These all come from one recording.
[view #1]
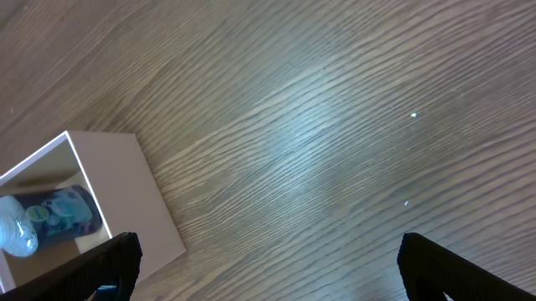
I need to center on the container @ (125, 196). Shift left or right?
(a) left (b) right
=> a
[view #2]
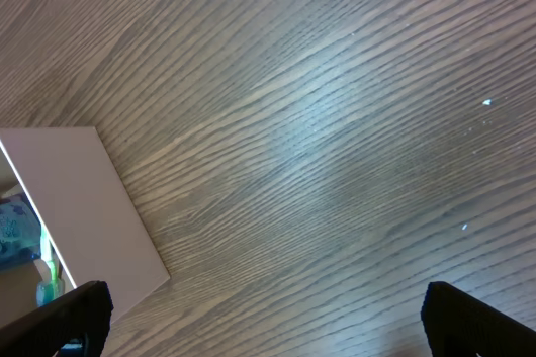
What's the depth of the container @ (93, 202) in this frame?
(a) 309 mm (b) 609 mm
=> a
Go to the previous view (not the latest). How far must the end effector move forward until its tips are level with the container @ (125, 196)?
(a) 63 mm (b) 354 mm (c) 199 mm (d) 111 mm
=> c
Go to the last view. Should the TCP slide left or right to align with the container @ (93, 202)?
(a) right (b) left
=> b
